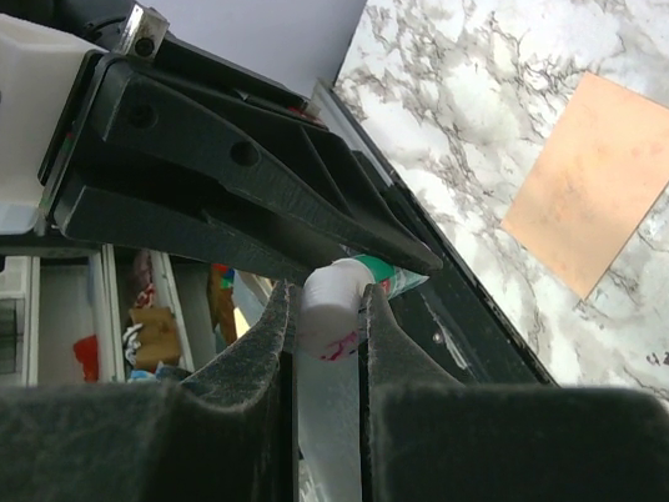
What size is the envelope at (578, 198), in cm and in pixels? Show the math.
Real size ≈ 16.0 cm
Edges: (538, 258), (647, 98)
Apparent size = √((647 − 538)² + (258 − 98)²) = 194 px
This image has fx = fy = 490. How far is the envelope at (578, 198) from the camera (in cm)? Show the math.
Depth = focal length × real size ÷ apparent size = 490 × 16.0 ÷ 194 = 40.4 cm
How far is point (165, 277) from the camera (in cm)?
272.6
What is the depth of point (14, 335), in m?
2.282
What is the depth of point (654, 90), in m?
0.368
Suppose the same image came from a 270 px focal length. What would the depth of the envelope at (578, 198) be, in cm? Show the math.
Depth = focal length × real size ÷ apparent size = 270 × 16.0 ÷ 194 = 22.3 cm
